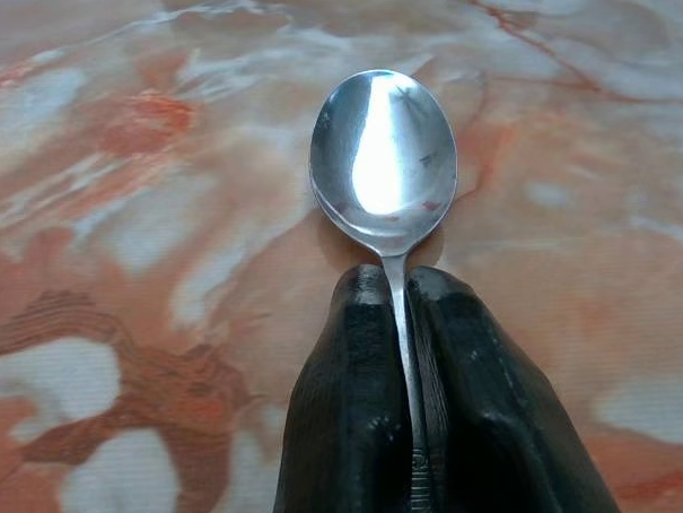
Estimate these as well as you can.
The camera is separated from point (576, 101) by seventeen centimetres.
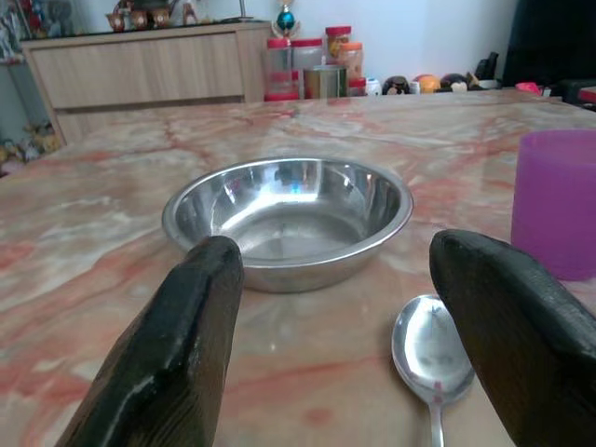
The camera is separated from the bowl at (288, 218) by thirty-one centimetres.
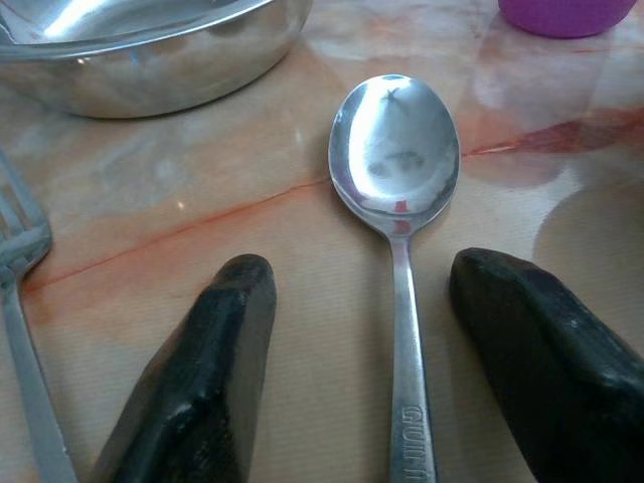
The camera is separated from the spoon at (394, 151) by twelve centimetres.
